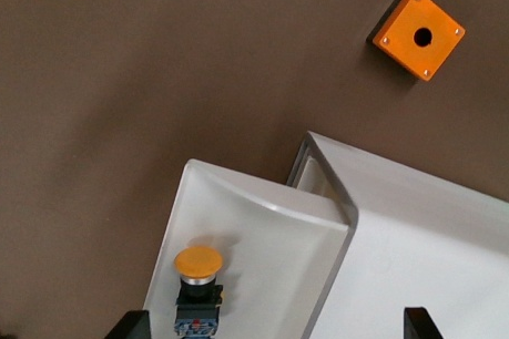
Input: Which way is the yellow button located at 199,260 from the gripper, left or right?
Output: left
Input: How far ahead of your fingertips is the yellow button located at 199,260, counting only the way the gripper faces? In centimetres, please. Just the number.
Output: 18.4
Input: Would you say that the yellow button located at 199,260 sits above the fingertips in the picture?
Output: yes
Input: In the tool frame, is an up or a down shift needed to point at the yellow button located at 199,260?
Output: down
